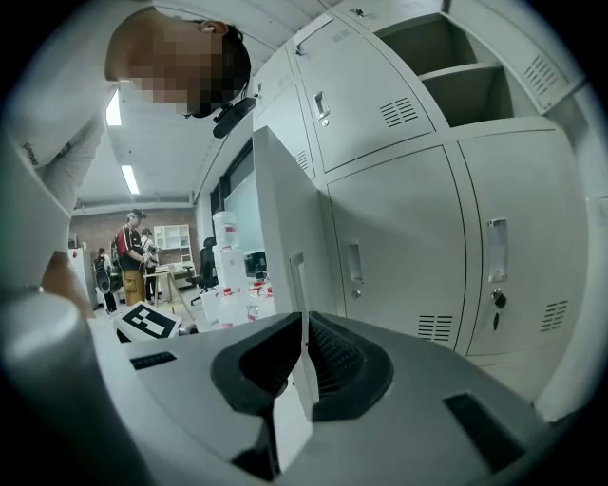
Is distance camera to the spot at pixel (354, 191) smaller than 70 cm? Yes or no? Yes
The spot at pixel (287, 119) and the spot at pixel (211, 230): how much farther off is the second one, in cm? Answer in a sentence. My estimate is 304.8 cm.
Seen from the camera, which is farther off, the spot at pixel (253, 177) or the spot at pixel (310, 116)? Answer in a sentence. The more distant is the spot at pixel (253, 177).
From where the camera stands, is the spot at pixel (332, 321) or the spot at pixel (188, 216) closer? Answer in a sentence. The spot at pixel (332, 321) is the nearer one.
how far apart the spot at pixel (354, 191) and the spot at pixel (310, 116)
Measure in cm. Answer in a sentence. It's about 28.3 cm.
